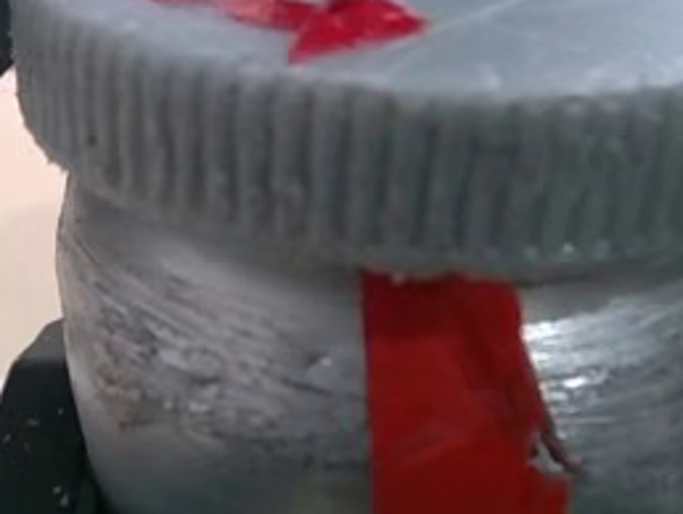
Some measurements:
**So how far away from us is the surface at column 107, row 491 in this picture?
A) 14 mm
B) 31 mm
C) 66 mm**
C) 66 mm

**In this picture, how far from the camera is the surface at column 133, row 491?
A) 114 mm
B) 63 mm**
B) 63 mm

**how far between the surface at column 342, row 380 and the surface at column 107, row 491**
21 mm

**In this picture, how far from the camera is the surface at column 546, row 502?
A) 57 mm
B) 252 mm
C) 120 mm
D) 27 mm**
A) 57 mm

**i need the depth for the surface at column 504, row 433
A) 55 mm
B) 111 mm**
A) 55 mm

**Let me know the depth of the surface at column 348, row 287.
A) 104 mm
B) 54 mm**
B) 54 mm

**i need the depth for the surface at column 342, row 380
A) 26 mm
B) 55 mm
C) 118 mm**
B) 55 mm

**I want to know how far the surface at column 35, row 385 is from the camera.
A) 74 mm
B) 108 mm**
A) 74 mm

